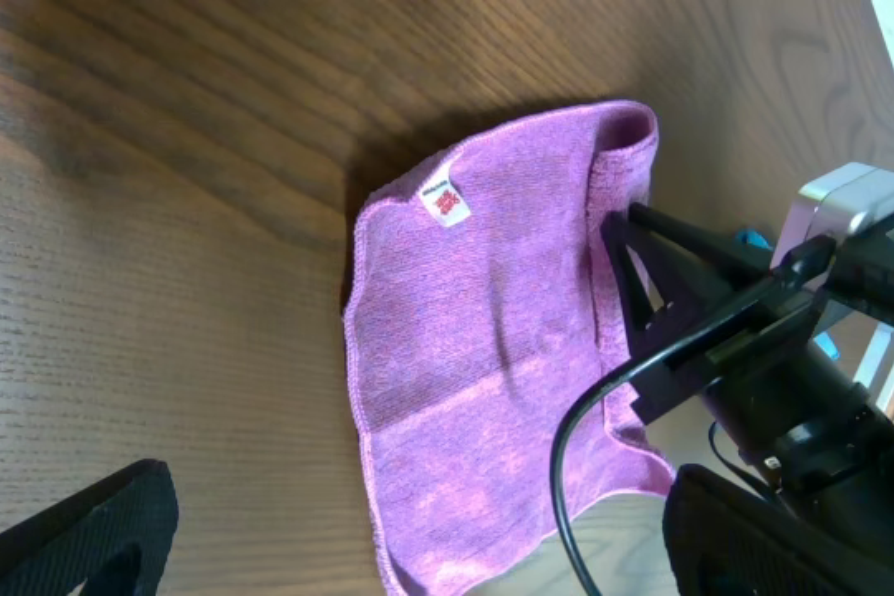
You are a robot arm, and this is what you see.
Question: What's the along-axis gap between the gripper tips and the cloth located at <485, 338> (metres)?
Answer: approx. 0.184 metres

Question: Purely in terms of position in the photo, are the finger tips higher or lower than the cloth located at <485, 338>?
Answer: lower

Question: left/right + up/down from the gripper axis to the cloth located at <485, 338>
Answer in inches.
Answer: right 1.5 inches, down 3.0 inches

